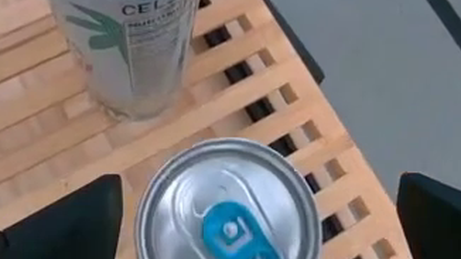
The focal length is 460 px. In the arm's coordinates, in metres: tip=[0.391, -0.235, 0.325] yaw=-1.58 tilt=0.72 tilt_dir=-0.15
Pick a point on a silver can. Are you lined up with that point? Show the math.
Silver can: at (226, 235)
Where the gripper would land, going straight down: (250, 203)
Gap right in the image ≈ -0.007 m
Gap up in the image ≈ -0.009 m
Image right, in the arm's axes = (cos(yaw), sin(yaw)) = (cos(-1.58), sin(-1.58)) = (-0.009, -1.000)
Image up, in the arm's axes = (-sin(yaw), cos(yaw)) = (1.000, -0.009)
Move = gap right × image right + gap up × image up = -0.007 × (-0.009, -1.000) + (-0.009) × (1.000, -0.009) = (-0.009, 0.007) m
New position = tip + move = (0.391, -0.235) + (-0.009, 0.007) = (0.382, -0.228) m
Distance to move = √((-0.009)² + 0.007²) = 0.011 m
Lined up (within 0.02 m)? 0.011 < 0.02, so yes
